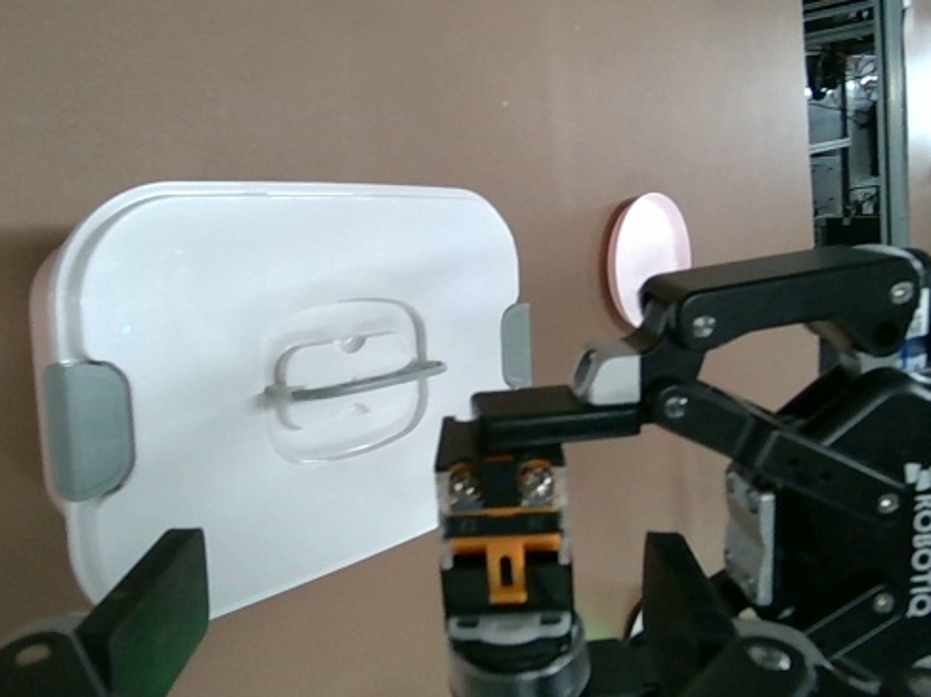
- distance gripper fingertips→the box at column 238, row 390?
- approximately 10.6 inches
